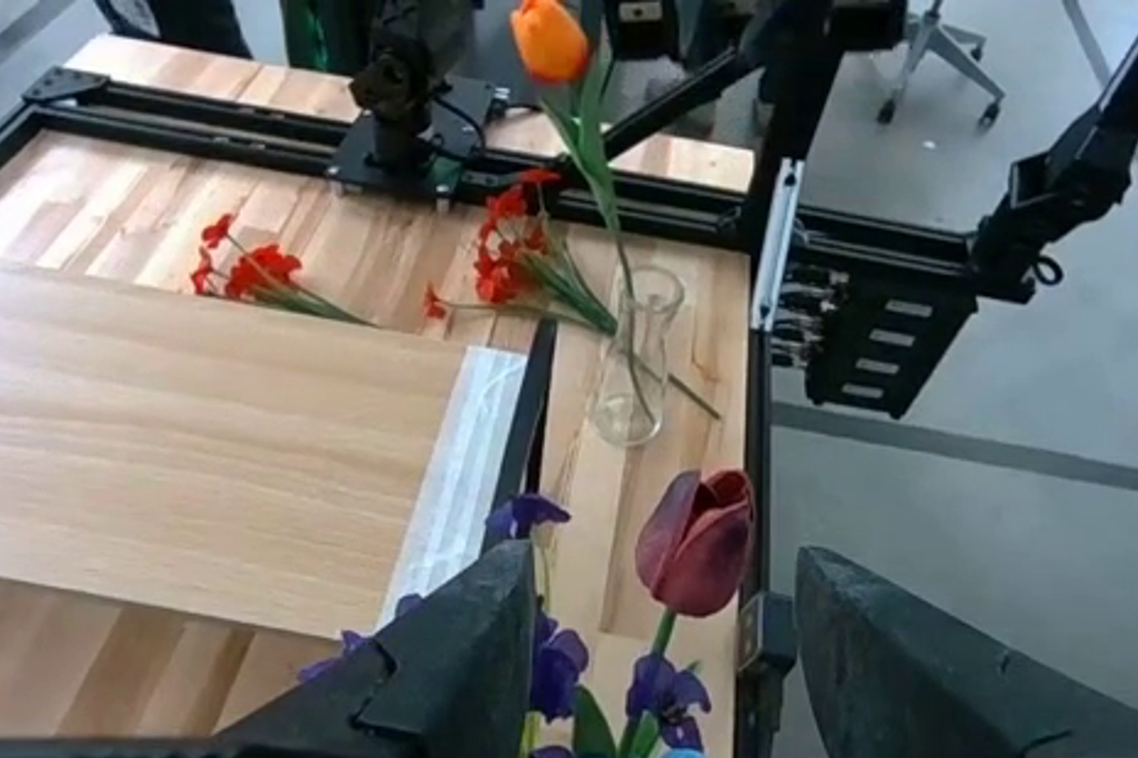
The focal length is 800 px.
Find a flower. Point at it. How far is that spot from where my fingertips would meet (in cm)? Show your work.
Where the fingertips would meet: at (677, 586), depth: about 11.0 cm
Flower: at (692, 543), depth: about 23.5 cm
Ahead = object depth - fingertip depth = 23.5 - 11.0 = 12.5 cm
Right of the fingertips: about 1.6 cm
Down from the fingertips: about 0.9 cm
Straight-line distance = sqrt(ahead^2 + right^2 + down^2) = sqrt(12.5^2 + 1.6^2 + 0.9^2) = 12.6 cm
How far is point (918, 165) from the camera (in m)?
2.437
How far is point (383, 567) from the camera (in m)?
0.389
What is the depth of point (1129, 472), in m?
1.846
